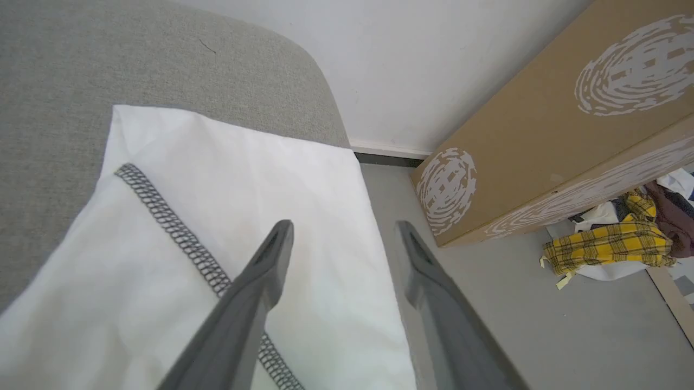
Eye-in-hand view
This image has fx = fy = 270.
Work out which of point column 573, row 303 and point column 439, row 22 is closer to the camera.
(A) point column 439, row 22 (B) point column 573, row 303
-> (A)
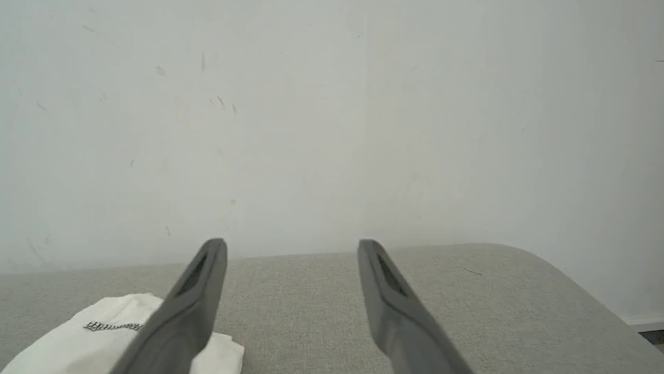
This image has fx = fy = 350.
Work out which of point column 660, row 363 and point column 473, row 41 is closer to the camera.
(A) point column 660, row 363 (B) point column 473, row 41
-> (A)
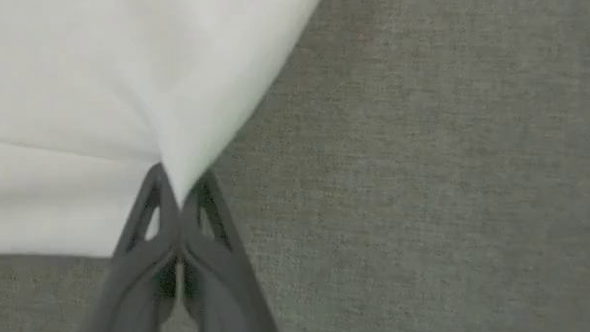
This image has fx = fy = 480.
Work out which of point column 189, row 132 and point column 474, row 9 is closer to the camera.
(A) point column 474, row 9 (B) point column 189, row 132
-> (B)
